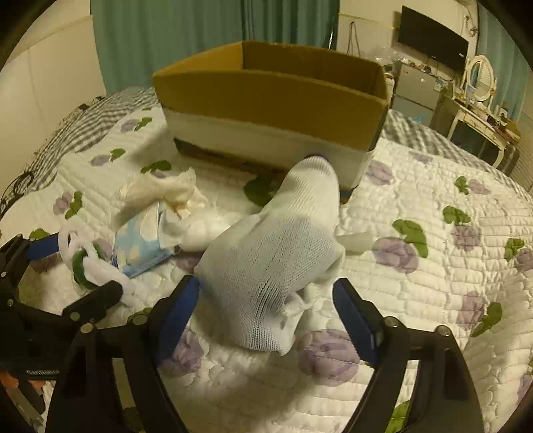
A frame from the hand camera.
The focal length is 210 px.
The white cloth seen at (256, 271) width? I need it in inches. about 2.3 inches
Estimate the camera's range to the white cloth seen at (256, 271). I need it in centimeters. about 8.8 centimeters
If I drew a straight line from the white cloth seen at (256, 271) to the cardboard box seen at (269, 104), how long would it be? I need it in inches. about 4.6 inches
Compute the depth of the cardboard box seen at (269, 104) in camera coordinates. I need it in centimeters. about 13.2 centimeters
